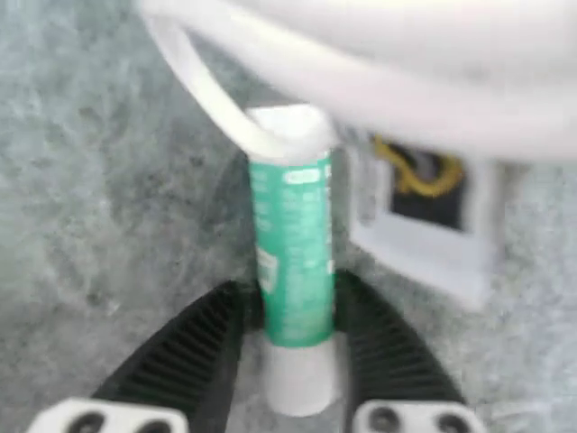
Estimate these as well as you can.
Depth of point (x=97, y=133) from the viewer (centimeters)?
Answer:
10.6 centimetres
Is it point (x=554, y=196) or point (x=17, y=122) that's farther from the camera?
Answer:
Point (x=554, y=196)
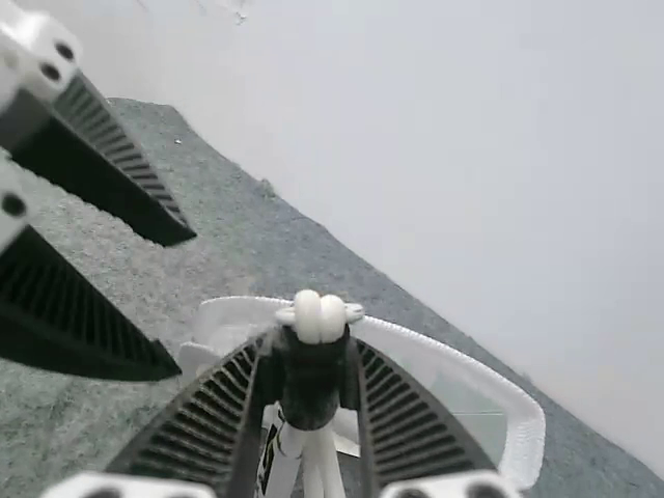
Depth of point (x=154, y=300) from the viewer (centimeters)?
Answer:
39.4 centimetres
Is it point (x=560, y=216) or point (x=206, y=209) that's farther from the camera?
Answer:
Point (x=206, y=209)
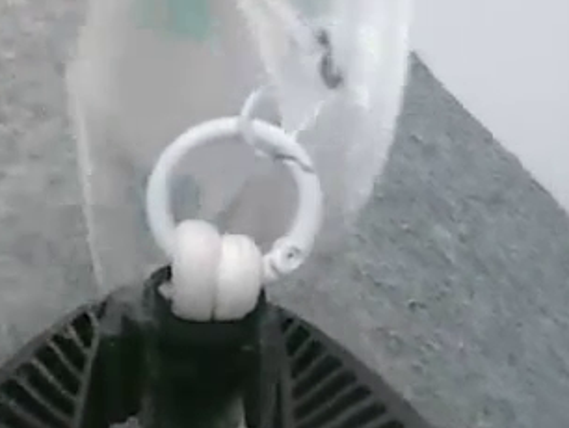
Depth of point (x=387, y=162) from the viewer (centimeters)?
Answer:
46.6 centimetres
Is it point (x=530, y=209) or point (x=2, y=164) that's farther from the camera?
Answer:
Point (x=530, y=209)
